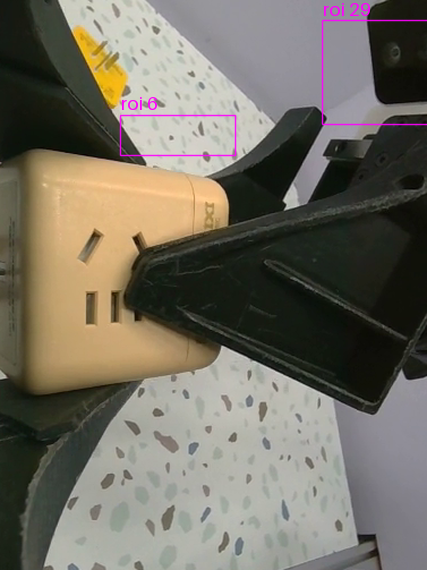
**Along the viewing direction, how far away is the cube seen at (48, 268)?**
9.5 cm

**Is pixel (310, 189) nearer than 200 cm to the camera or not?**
Yes

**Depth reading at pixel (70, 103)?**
8.6 cm

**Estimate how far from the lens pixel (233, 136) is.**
68.6 cm

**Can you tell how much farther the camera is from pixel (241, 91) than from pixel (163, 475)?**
41.5 cm

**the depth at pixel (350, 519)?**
57.7 cm

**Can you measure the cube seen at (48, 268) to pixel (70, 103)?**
3.4 cm

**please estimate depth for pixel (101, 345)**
10.4 cm

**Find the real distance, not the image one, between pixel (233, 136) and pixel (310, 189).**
21.4 cm

